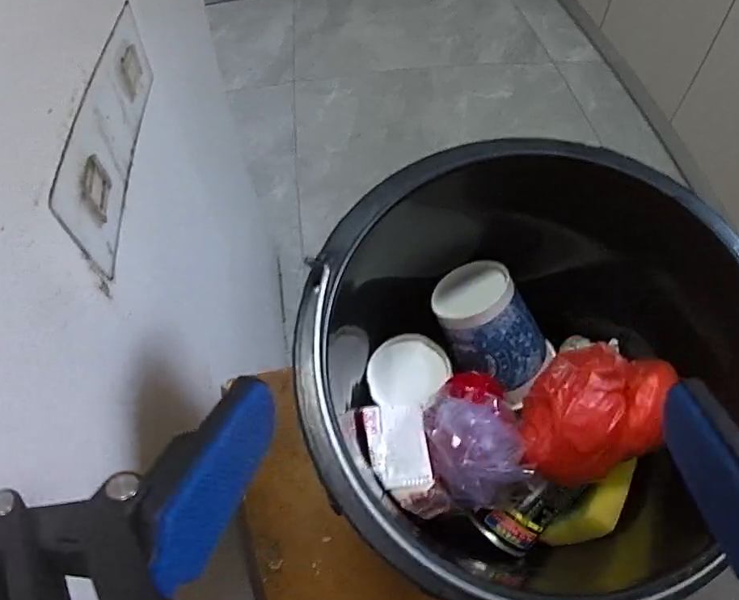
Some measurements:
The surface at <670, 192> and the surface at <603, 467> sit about 0.160m from each other.
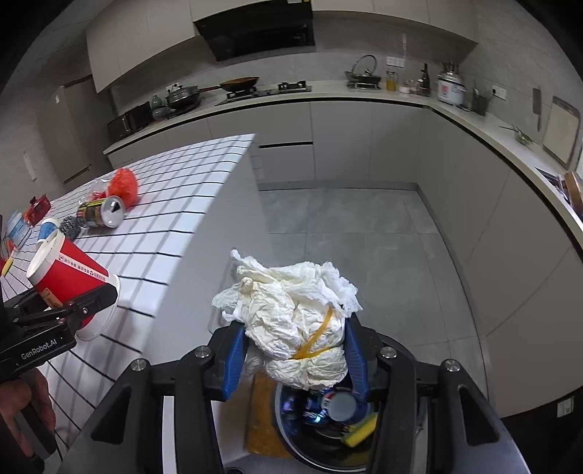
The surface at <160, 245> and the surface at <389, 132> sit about 1.659m from each other.
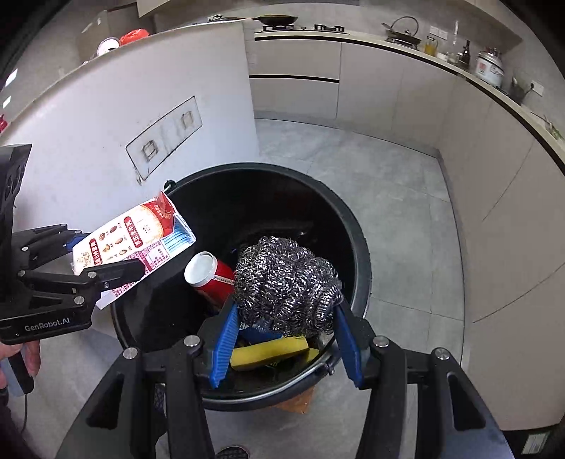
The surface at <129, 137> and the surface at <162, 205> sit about 0.208m from each other.
